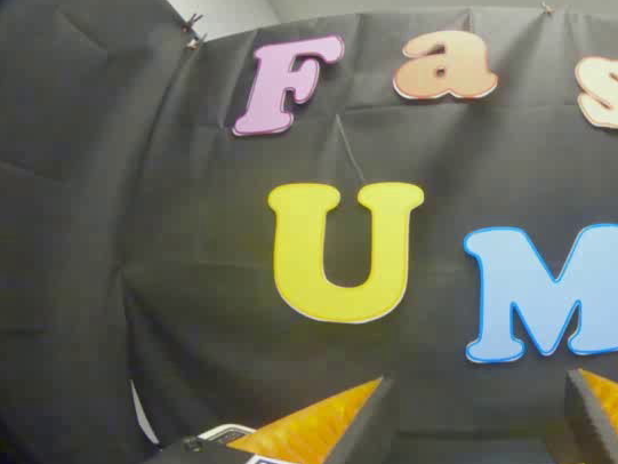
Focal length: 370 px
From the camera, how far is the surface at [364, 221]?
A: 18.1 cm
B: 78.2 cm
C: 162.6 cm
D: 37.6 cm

B: 78.2 cm

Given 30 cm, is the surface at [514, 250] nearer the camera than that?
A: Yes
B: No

B: No

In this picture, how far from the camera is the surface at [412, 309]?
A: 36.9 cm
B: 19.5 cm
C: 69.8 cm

C: 69.8 cm

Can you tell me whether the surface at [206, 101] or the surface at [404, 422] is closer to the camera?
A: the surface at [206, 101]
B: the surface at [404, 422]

B: the surface at [404, 422]

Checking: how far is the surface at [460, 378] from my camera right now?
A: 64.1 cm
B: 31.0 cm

A: 64.1 cm

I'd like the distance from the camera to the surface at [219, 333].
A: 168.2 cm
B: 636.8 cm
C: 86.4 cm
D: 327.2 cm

C: 86.4 cm

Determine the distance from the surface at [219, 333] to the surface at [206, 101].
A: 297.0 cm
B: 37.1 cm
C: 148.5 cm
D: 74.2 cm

D: 74.2 cm

